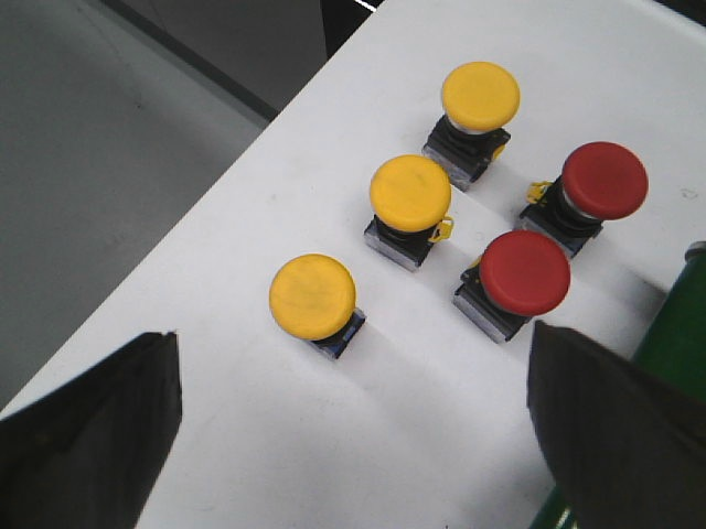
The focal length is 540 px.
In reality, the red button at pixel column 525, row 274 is 3.7cm wide.
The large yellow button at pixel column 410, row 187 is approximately 3.7cm in width.
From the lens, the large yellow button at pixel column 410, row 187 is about 24.9cm away.
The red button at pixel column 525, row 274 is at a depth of 23.3cm.
